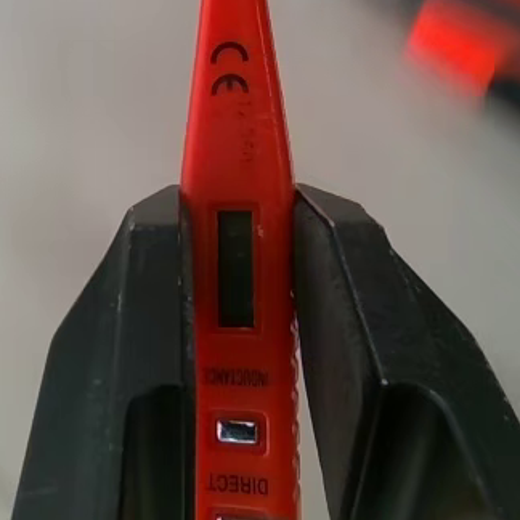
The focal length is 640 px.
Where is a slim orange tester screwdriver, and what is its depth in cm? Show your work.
Position in the image: (235, 158)
Edges: (182, 166), (291, 164)
Size in pixels = sqrt((291 - 182)^2 + (166 - 164)^2) = 109 px
Actual size ≈ 1.6 cm
Distance = focal length * actual size / size in pixels = 640 * 1.6 / 109 = 9.4 cm
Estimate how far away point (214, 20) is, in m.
0.094
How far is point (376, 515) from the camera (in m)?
0.066
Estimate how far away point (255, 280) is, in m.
0.090
